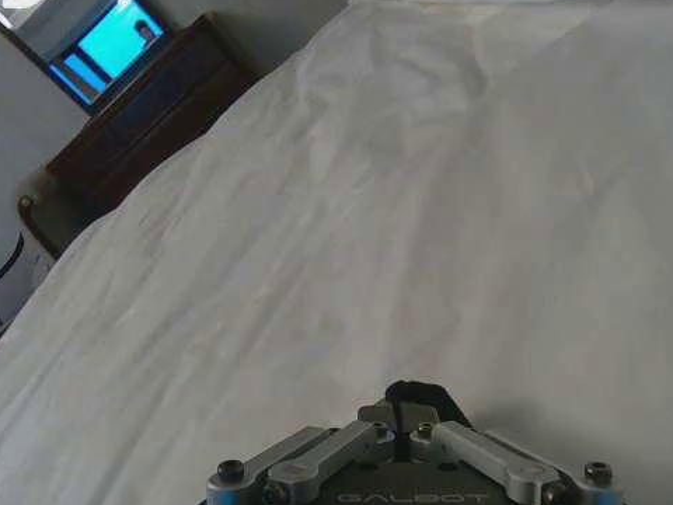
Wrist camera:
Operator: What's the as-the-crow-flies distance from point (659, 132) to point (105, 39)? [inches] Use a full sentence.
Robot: A straight line from point (659, 132) to point (105, 39) would be 131.4 inches long.
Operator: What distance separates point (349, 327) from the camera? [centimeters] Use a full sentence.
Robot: In this image, the depth of point (349, 327) is roughly 32.2 centimeters.
